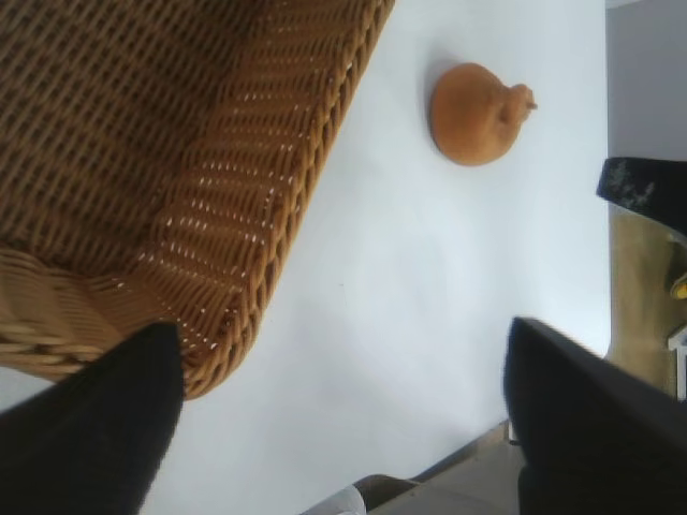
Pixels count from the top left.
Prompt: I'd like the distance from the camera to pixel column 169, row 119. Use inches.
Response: approx. 11.5 inches

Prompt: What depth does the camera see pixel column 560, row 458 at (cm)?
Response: approx. 10.0 centimetres

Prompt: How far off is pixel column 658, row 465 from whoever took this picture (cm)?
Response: approx. 7.0 centimetres

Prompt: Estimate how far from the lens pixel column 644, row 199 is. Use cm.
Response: approx. 31.7 centimetres

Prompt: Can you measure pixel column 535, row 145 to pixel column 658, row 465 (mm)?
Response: approx. 550 millimetres

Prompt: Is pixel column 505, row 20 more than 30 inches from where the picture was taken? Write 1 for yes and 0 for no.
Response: 0

